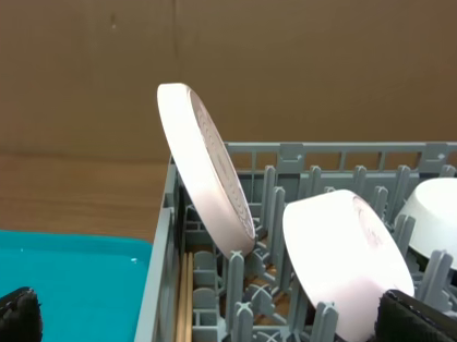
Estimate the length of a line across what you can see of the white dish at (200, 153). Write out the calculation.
Actual span ≈ 15.3 cm
Edge pixels: (169, 83), (242, 253)
Span in the image = √((242 - 169)² + (253 - 83)²) = 185 px
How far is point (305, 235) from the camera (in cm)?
25.2
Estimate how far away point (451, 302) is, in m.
0.311
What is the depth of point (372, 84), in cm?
54.4
